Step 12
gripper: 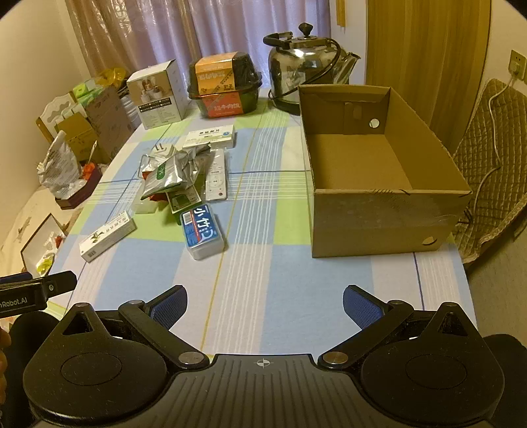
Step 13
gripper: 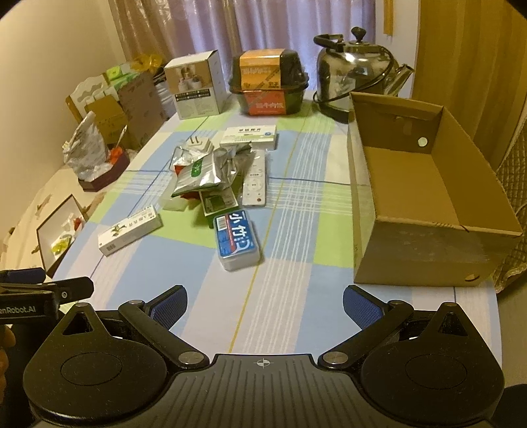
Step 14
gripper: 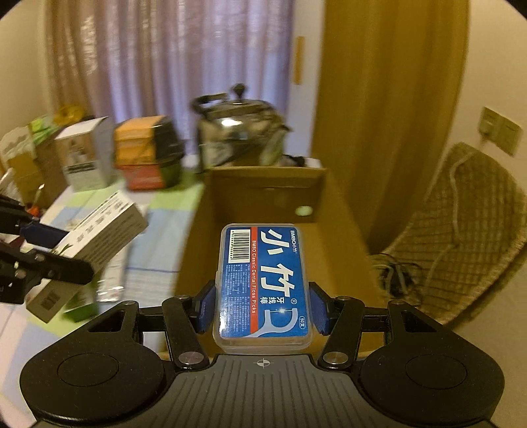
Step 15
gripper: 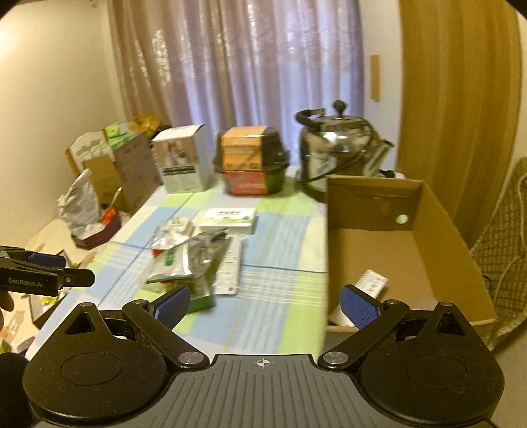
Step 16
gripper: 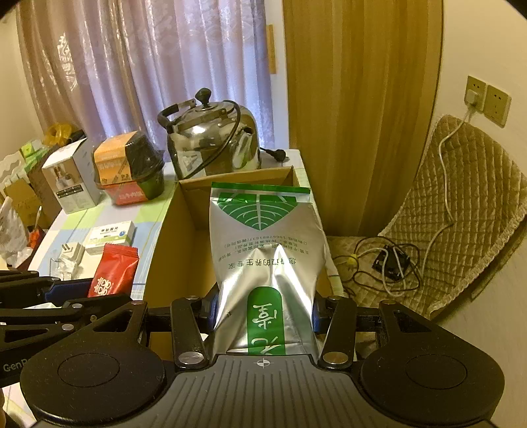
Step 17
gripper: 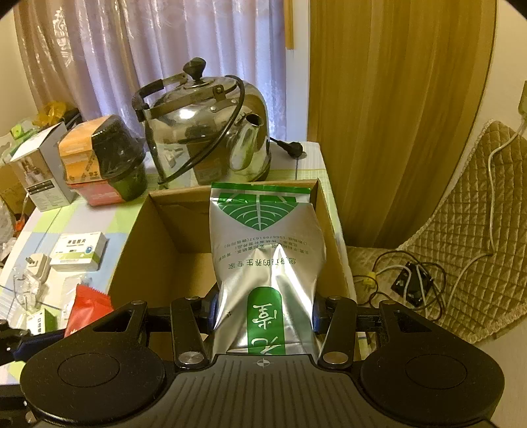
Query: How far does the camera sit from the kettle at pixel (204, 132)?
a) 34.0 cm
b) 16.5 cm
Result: a) 34.0 cm
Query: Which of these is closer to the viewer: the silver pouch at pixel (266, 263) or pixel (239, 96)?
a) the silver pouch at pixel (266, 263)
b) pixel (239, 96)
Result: a) the silver pouch at pixel (266, 263)
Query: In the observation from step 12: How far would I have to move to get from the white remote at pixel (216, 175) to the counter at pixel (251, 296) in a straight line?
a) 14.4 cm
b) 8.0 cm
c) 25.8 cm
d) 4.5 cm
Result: c) 25.8 cm
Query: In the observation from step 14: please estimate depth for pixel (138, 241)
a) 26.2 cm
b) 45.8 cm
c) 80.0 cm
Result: b) 45.8 cm
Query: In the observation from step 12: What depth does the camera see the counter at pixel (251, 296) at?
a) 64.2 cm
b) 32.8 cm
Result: b) 32.8 cm
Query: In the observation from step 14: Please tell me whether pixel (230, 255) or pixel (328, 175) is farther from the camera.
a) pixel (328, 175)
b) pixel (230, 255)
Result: a) pixel (328, 175)
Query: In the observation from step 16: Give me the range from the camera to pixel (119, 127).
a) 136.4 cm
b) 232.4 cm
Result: a) 136.4 cm
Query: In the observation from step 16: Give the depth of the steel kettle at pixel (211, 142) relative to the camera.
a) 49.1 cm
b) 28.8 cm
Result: a) 49.1 cm
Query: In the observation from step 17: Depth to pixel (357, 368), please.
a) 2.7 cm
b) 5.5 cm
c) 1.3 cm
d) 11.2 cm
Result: b) 5.5 cm
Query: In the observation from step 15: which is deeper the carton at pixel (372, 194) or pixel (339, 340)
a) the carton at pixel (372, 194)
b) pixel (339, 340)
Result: a) the carton at pixel (372, 194)
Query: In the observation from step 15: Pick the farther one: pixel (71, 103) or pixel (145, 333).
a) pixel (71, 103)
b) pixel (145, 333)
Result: a) pixel (71, 103)
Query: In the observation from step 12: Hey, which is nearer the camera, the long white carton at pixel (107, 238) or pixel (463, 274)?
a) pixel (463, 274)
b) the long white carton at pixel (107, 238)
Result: a) pixel (463, 274)
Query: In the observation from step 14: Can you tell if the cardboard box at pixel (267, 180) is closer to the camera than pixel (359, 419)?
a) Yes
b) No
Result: b) No
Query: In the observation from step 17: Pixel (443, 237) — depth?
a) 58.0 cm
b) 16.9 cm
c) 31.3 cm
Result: a) 58.0 cm
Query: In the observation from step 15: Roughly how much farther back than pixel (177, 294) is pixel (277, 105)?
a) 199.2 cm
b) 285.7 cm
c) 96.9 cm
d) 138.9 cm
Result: d) 138.9 cm
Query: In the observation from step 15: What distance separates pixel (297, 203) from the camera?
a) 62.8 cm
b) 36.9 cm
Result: a) 62.8 cm
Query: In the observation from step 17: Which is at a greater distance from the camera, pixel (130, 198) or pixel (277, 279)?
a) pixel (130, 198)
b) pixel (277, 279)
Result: a) pixel (130, 198)
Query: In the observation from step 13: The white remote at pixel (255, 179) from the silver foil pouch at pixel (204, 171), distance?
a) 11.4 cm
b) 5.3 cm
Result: a) 11.4 cm
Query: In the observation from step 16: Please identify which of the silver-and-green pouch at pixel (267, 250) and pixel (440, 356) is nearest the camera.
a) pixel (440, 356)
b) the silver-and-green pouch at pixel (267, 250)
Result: a) pixel (440, 356)
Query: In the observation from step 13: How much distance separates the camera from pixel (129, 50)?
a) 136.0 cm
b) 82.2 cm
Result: a) 136.0 cm
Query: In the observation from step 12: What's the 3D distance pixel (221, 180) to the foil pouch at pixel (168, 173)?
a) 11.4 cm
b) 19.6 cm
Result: a) 11.4 cm
